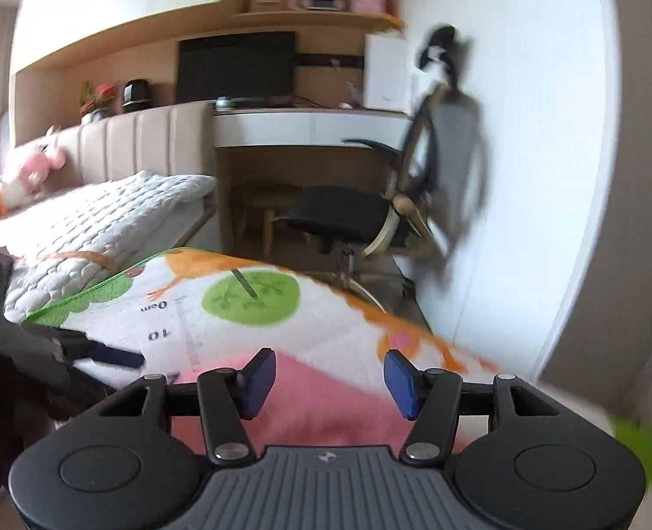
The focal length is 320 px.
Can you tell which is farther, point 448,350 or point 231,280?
point 231,280

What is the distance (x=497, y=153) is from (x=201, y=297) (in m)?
0.74

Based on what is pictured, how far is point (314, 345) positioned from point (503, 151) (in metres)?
0.67

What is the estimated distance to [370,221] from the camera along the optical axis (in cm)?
98.7

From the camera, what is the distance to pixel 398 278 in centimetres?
135.8

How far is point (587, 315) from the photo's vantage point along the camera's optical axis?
47.8cm

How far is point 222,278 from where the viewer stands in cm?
47.9

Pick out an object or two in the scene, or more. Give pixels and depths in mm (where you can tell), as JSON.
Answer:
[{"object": "quilted cover", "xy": [106, 211], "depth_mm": 813}, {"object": "mat", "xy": [219, 329], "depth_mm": 349}, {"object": "pink garment", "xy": [323, 403]}]

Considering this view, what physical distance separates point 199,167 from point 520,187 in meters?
1.23

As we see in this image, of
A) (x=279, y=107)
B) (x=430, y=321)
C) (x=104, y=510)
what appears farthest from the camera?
(x=279, y=107)

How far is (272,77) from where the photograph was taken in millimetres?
1531

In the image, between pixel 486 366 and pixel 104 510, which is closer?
pixel 104 510

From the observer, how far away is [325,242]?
117.8cm

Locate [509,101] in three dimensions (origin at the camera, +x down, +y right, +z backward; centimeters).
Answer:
(-39.9, 43.6, -62.0)

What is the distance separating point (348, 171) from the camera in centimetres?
179.3

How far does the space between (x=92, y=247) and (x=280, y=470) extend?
2.409ft

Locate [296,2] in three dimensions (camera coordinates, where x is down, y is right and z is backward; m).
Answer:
(-1.470, -0.166, -1.378)

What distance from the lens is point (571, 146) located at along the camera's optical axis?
17.48 inches
